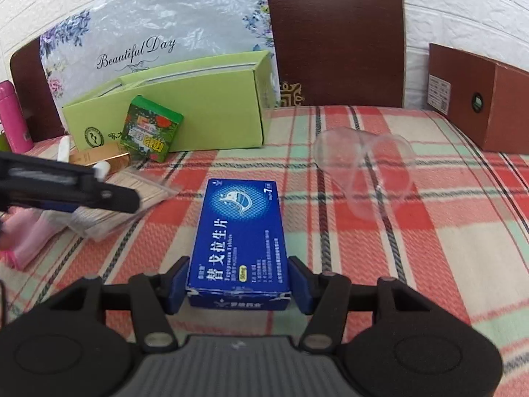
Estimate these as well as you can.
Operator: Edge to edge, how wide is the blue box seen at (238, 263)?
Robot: Roughly 4.7cm.
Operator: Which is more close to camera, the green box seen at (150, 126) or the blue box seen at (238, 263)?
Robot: The blue box sits closer.
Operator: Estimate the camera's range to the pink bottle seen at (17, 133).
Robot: 48.2cm or so.
